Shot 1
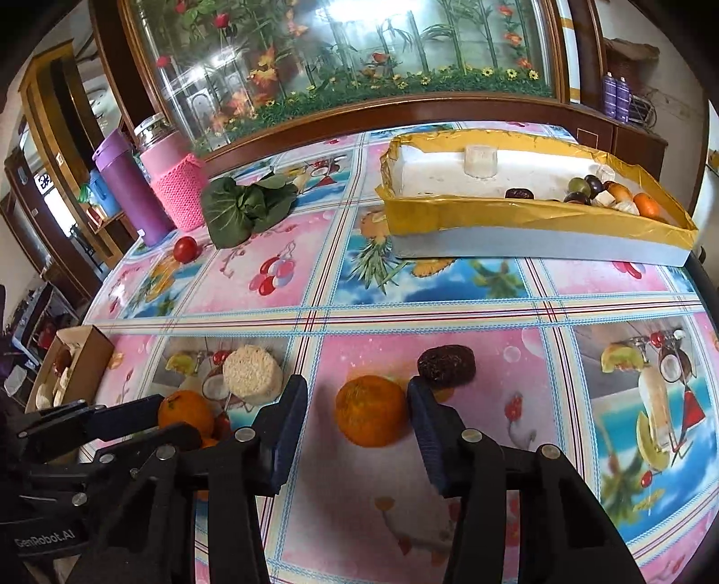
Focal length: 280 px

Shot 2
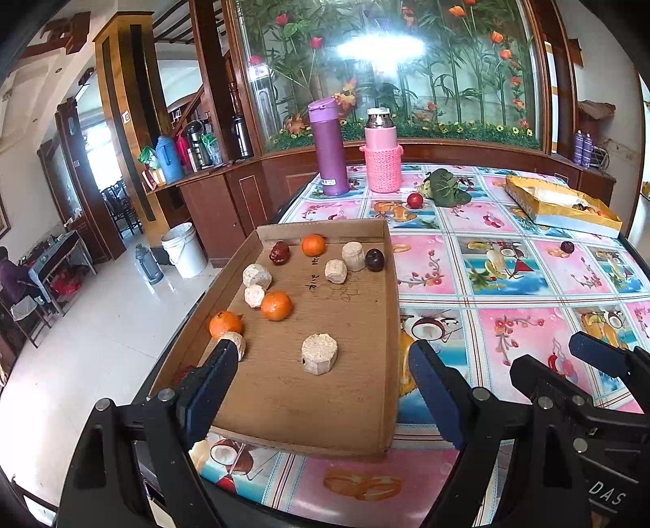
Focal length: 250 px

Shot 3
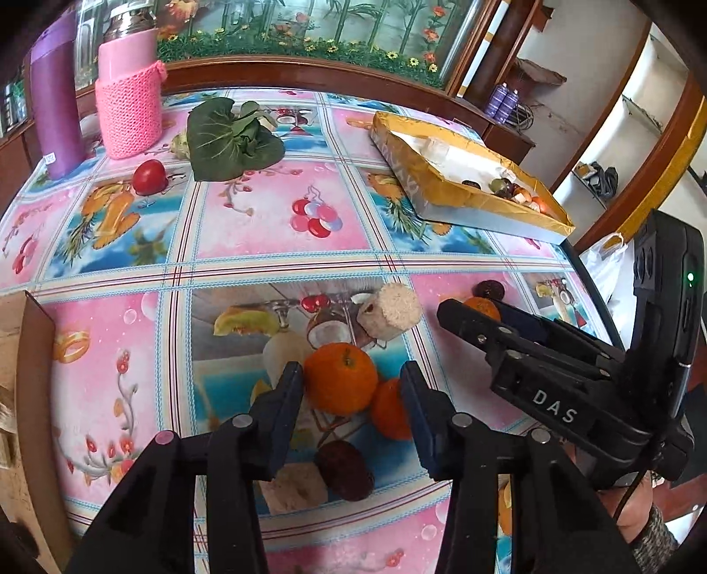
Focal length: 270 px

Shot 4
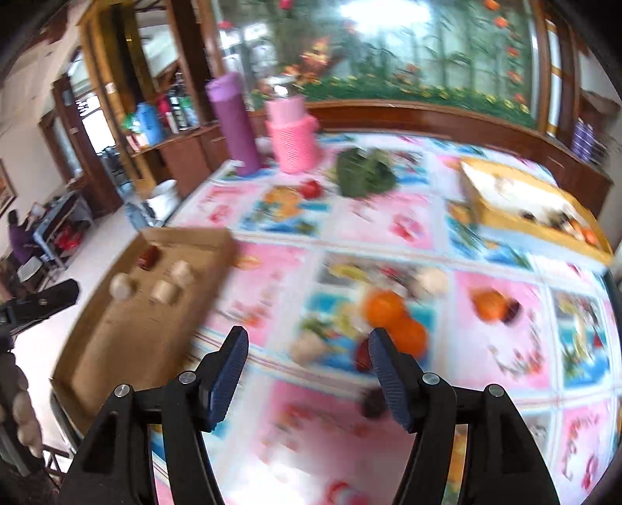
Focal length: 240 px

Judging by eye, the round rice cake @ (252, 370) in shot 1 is 13.2 cm from the camera.
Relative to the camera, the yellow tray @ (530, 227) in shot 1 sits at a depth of 13.7 cm.
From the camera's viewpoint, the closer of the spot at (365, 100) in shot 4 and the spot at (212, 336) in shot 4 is the spot at (212, 336) in shot 4.
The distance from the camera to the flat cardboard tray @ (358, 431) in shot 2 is 16.1 cm.
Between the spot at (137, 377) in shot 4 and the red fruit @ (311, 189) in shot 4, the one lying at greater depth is the red fruit @ (311, 189) in shot 4.
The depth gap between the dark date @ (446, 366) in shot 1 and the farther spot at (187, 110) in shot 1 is 79.8 cm.
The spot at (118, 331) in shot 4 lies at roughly 23.8 cm from the camera.
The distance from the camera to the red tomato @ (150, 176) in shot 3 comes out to 16.1 cm.
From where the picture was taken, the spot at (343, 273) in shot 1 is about 19.3 cm away.
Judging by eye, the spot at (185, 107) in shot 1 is 89.9 cm from the camera.
